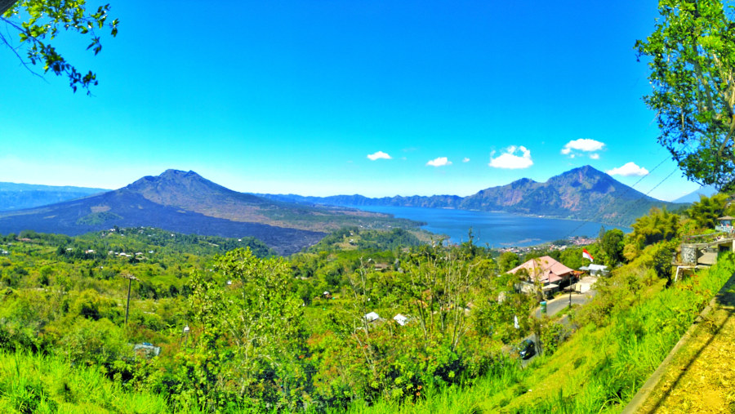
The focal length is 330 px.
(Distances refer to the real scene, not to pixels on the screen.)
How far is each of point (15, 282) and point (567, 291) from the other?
2892 inches

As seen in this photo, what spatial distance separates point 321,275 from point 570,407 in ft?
213

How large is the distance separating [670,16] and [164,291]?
71.2 meters

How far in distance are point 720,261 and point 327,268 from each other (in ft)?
249

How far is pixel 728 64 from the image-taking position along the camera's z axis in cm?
337

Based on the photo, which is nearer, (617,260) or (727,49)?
(727,49)

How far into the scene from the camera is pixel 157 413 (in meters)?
2.85

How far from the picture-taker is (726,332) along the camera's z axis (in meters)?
3.09

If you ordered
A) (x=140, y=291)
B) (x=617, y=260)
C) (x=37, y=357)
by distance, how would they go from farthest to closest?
(x=140, y=291) > (x=617, y=260) > (x=37, y=357)

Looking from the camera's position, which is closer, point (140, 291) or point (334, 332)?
point (334, 332)

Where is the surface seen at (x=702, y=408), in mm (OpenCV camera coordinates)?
(2208, 1329, 2152)

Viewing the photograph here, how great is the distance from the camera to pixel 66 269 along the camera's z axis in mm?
64625

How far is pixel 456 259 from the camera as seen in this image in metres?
8.04

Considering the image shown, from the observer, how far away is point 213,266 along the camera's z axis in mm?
7230

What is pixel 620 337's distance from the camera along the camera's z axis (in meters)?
4.08

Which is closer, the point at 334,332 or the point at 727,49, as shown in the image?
the point at 727,49

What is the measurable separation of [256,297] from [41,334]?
3.47 m

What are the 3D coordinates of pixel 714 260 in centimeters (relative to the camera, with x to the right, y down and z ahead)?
(1064, 165, 1003)

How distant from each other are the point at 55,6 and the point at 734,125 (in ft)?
20.2

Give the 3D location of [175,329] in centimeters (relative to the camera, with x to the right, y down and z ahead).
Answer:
(-425, 270, 721)

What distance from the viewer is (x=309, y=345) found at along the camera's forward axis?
21.0 feet

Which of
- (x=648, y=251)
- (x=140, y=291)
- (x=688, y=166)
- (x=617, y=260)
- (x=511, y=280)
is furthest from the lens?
(x=140, y=291)

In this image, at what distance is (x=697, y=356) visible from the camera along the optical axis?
8.97 feet
